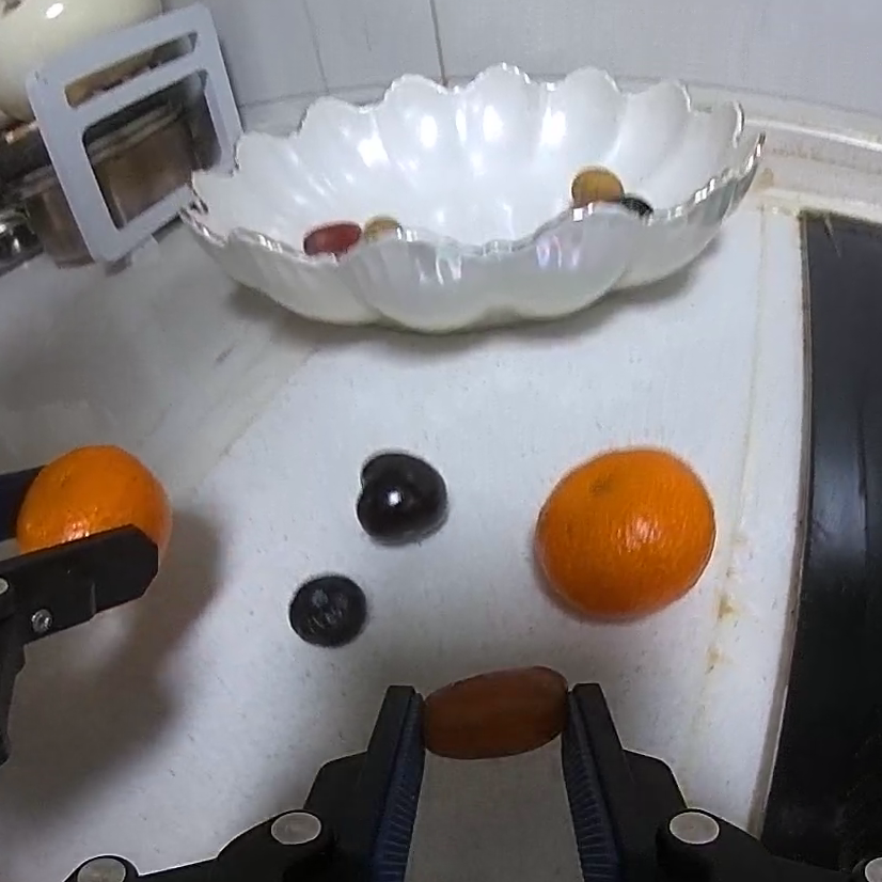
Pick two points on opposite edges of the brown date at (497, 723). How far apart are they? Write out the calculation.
Actual size ≈ 1.6 cm
Edges: (489, 673), (504, 758)
Apparent size = √((504 − 489)² + (758 − 673)²) = 86 px
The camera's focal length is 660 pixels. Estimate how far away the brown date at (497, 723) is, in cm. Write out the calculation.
Distance from the camera = focal length × actual size / apparent size = 660 × 1.6 / 86 = 12.3 cm
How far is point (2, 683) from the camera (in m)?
0.09
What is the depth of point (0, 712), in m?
0.08
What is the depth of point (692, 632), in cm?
17.2
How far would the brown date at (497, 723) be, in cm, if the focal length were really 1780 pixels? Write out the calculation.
Distance from the camera = focal length × actual size / apparent size = 1780 × 1.6 / 86 = 33.1 cm
